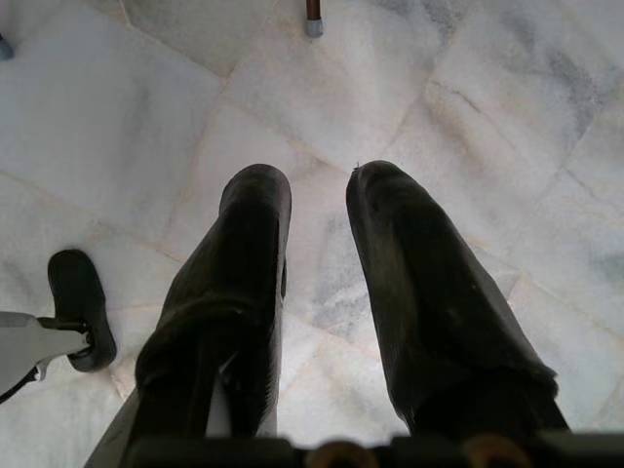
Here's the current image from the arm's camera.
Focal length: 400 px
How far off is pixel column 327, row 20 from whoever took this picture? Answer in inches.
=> 24 inches
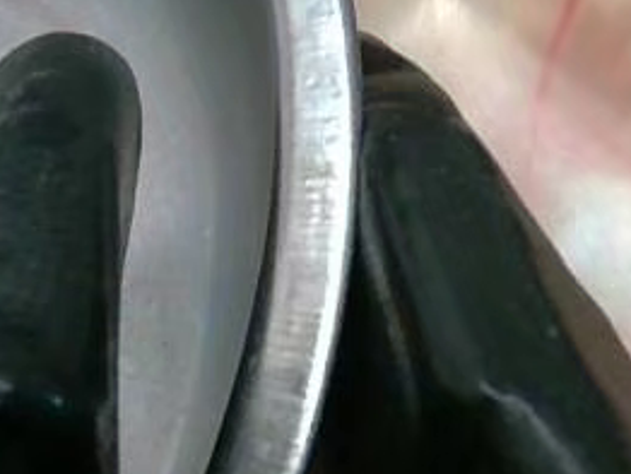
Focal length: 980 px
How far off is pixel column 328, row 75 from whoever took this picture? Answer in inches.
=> 3 inches
